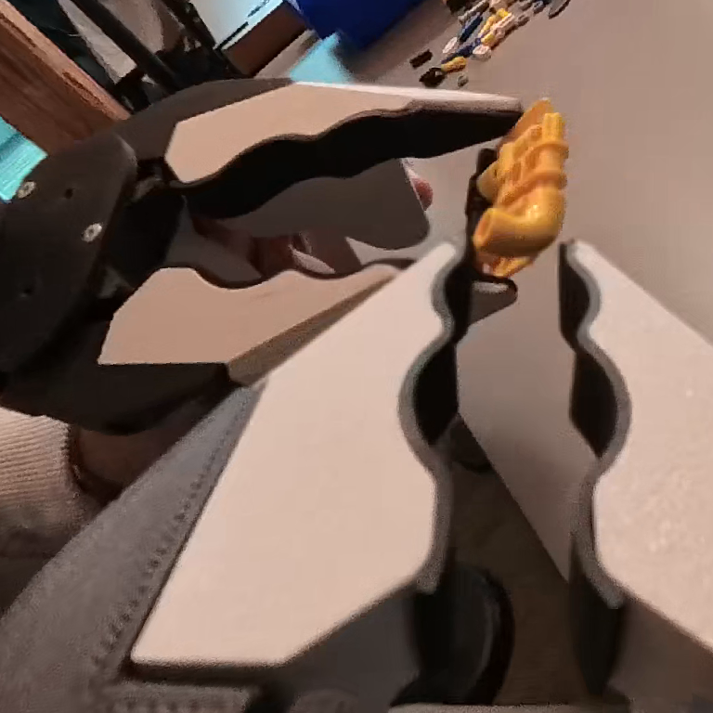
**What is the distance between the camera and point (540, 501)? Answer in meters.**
The distance from the camera to point (540, 501) is 0.209 meters.

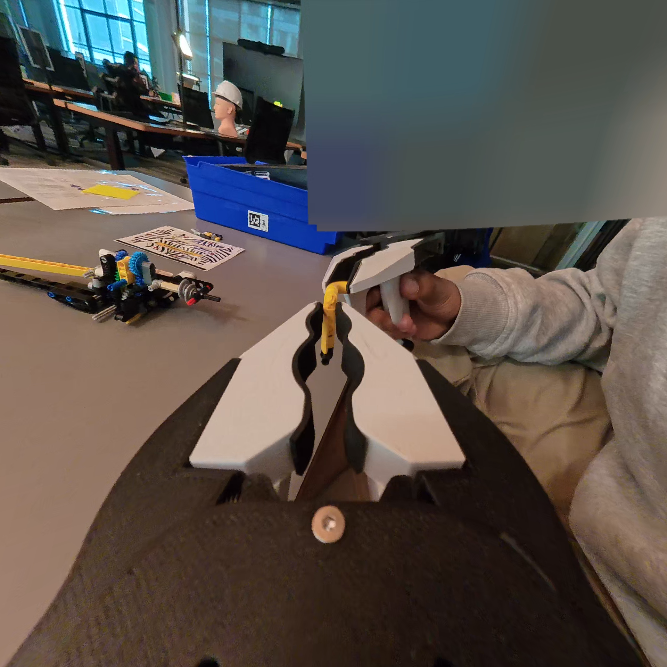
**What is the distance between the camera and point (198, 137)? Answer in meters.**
The distance from the camera to point (198, 137) is 2.172 meters.

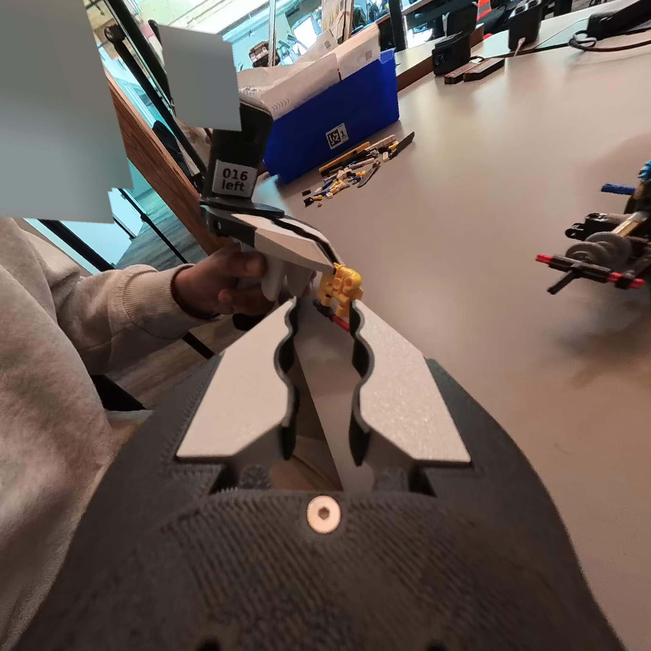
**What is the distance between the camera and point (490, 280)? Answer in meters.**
The distance from the camera to point (490, 280) is 0.197 meters.

